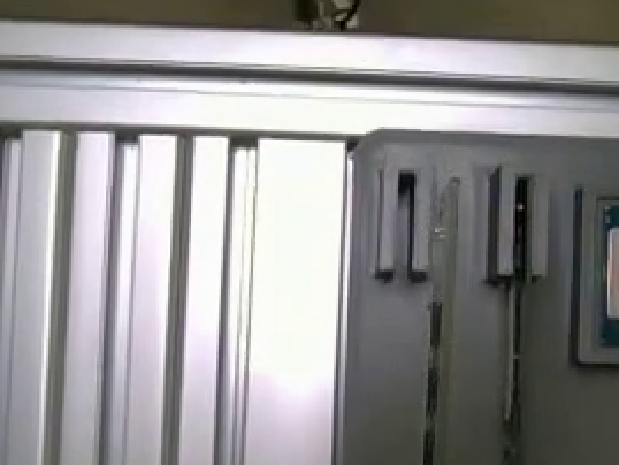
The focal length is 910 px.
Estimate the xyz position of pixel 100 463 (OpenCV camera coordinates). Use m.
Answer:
(-0.070, 0.077, 0.298)

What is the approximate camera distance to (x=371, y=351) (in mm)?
292

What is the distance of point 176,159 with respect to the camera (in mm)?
312

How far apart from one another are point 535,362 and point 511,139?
2.89 inches

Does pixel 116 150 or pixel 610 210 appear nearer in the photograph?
pixel 610 210

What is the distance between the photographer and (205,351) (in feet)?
0.992

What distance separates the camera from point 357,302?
295mm

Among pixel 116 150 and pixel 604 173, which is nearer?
pixel 604 173

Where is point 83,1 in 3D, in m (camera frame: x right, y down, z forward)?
(-0.291, -0.296, 1.227)

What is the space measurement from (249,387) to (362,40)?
0.403 ft

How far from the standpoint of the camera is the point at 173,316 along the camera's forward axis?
1.003 ft

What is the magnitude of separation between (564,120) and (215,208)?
0.121m

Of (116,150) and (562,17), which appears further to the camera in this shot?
(562,17)

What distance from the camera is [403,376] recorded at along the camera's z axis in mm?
290

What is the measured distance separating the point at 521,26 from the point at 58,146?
0.991 m

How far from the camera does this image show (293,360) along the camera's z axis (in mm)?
300

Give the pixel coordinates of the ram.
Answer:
[429, 367]

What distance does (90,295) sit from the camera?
30.6 cm
